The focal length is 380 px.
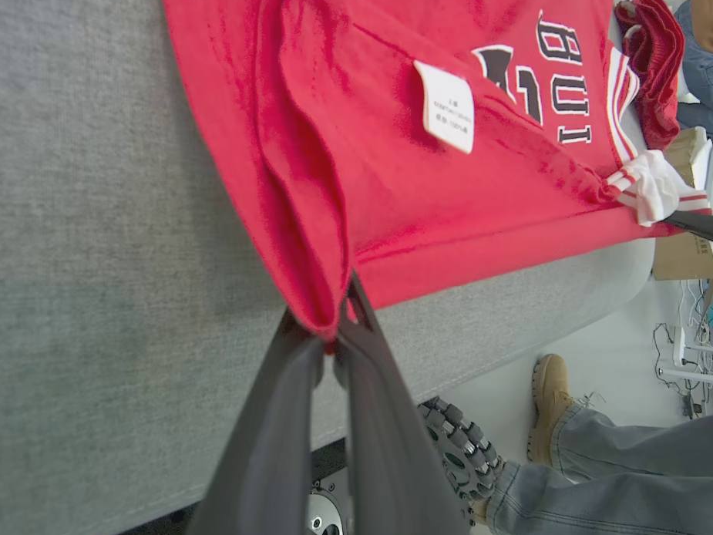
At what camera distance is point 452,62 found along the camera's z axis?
17.2 centimetres

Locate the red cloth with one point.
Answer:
(319, 221)

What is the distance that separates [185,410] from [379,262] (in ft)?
0.27

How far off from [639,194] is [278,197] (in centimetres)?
30.5

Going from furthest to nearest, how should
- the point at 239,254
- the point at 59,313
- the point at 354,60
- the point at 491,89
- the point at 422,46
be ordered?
the point at 491,89
the point at 422,46
the point at 354,60
the point at 239,254
the point at 59,313

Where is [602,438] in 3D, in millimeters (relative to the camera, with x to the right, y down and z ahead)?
(536, 373, 867)

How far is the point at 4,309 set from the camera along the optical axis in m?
0.08

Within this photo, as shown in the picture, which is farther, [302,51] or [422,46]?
[422,46]

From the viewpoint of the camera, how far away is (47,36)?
7.7 centimetres

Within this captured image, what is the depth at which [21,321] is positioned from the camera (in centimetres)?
8.0

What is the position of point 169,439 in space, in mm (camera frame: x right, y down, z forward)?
(-57, 53, 110)

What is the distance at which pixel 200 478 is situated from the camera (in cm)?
11.9

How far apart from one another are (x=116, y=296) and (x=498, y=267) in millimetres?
173

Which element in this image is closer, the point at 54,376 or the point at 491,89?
the point at 54,376

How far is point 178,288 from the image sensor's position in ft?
0.34

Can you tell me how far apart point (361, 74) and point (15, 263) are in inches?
4.87

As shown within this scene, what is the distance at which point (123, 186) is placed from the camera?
0.09 m

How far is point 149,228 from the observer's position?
0.318 ft
